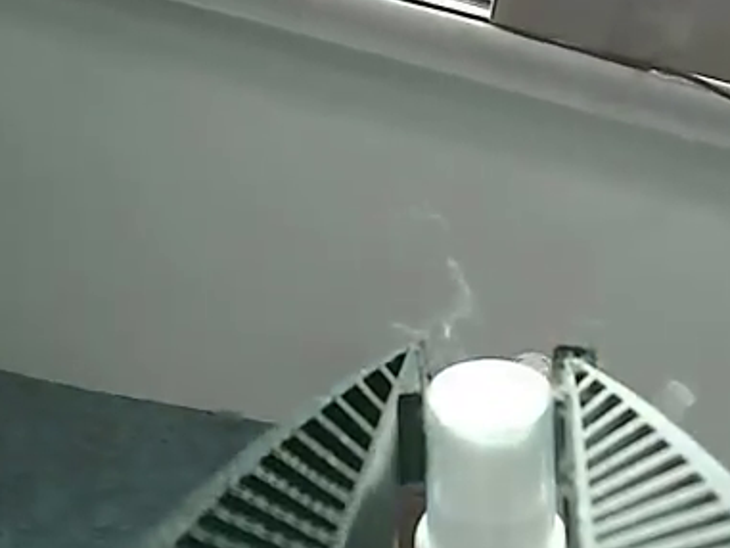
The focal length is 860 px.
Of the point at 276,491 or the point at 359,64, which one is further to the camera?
the point at 359,64

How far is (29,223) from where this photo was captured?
50.7 cm

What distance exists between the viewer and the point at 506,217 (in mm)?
493

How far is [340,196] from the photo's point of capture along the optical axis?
19.40 inches

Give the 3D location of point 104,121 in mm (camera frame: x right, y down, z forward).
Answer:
(-139, -82, 481)

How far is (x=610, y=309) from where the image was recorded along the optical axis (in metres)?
0.52

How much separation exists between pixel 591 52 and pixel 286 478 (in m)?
0.35

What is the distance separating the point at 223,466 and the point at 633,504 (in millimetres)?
423

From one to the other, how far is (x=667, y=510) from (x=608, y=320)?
444 mm

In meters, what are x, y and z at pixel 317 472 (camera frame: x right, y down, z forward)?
(-0.006, 0.024, 0.105)

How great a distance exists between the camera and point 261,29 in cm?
44.9

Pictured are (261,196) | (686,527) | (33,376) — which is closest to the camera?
(686,527)

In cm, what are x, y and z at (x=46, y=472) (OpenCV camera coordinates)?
(-15.9, 9.9, 46.1)

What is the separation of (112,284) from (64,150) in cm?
8.2

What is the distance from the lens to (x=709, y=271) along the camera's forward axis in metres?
0.50

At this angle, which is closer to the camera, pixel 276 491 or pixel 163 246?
pixel 276 491

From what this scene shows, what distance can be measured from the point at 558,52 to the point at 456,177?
0.10 metres

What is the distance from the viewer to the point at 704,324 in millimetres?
518

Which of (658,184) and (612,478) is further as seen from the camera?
(658,184)

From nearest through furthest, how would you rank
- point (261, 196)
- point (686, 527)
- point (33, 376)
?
point (686, 527), point (261, 196), point (33, 376)

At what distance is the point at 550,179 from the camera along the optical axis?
481 millimetres

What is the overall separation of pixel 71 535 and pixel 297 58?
257 mm

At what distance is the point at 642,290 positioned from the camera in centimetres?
51.1
